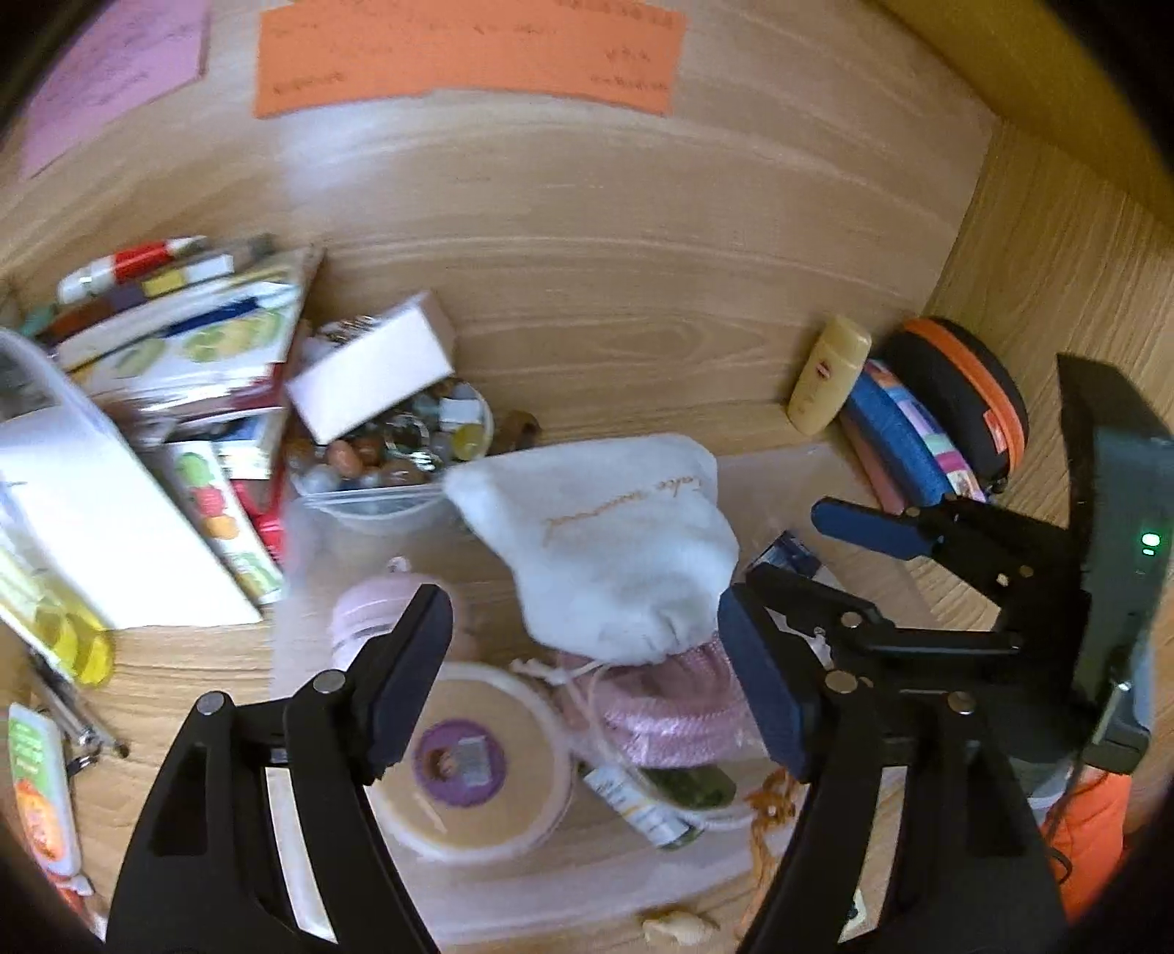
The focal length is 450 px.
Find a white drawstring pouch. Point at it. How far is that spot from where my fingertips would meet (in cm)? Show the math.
Where the fingertips would meet: at (586, 592), depth ≈ 13.1 cm
White drawstring pouch: at (613, 538), depth ≈ 14.0 cm
Forward = object depth - fingertip depth = 14.0 - 13.1 = 0.9 cm
Right of the fingertips ≈ 0.9 cm
Down from the fingertips ≈ -1.5 cm
Straight-line distance = sqrt(forward^2 + right^2 + down^2) = sqrt(0.9^2 + 0.9^2 + (-1.5)^2) = 2.0 cm
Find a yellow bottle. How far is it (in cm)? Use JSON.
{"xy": [837, 359], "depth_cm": 29.5}
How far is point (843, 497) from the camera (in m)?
0.30
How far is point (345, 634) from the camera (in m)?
0.13
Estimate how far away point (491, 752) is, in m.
0.12
